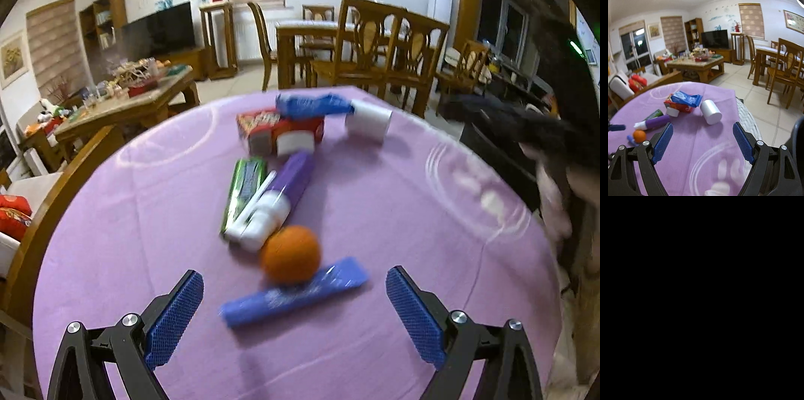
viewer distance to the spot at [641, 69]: 2.26 m
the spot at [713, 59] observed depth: 1.87 m
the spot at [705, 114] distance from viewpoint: 0.21 m
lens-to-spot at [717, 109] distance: 0.22 m
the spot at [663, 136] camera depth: 0.08 m
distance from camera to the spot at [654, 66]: 2.79 m
